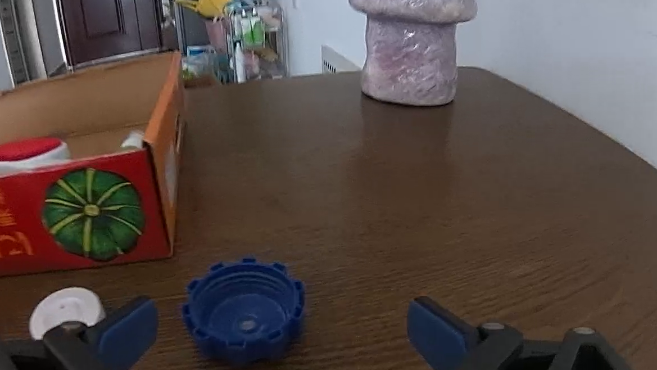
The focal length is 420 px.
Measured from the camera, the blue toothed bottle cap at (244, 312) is 17.5 centimeters away.
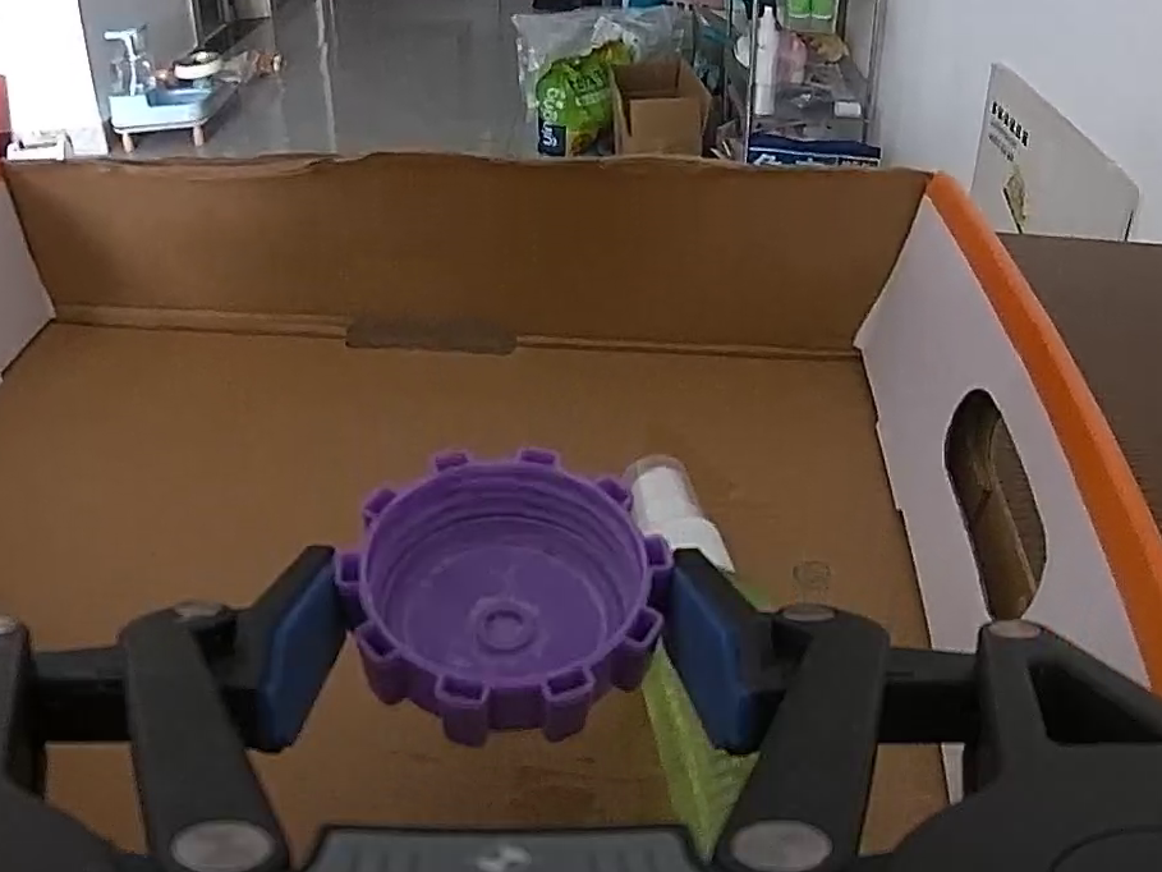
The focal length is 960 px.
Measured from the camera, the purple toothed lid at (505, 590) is 13.8 centimeters away.
